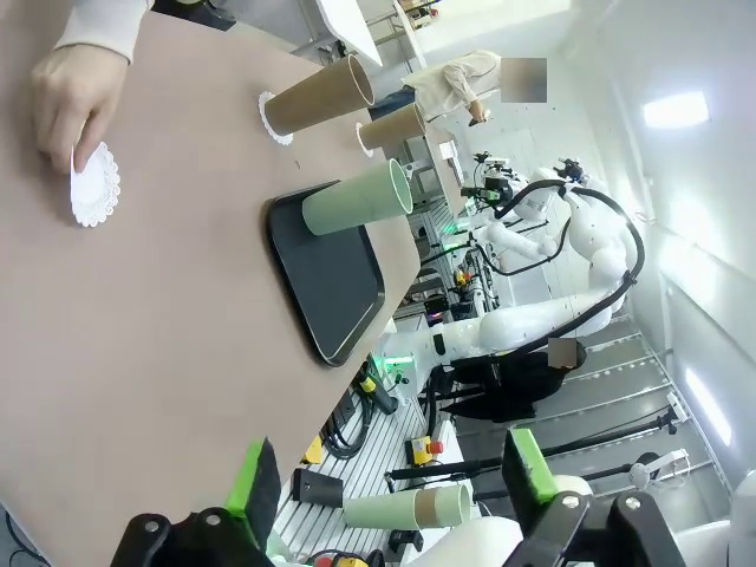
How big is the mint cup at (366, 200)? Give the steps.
True size ~ 17.3 cm
Opposite edges: (308, 226), (407, 183)
Size in pixels = sqrt((407 - 308)**2 + (226 - 183)**2) = 108 px
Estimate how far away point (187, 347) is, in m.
0.38
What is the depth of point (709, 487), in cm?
261.3
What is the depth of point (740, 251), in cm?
219.5
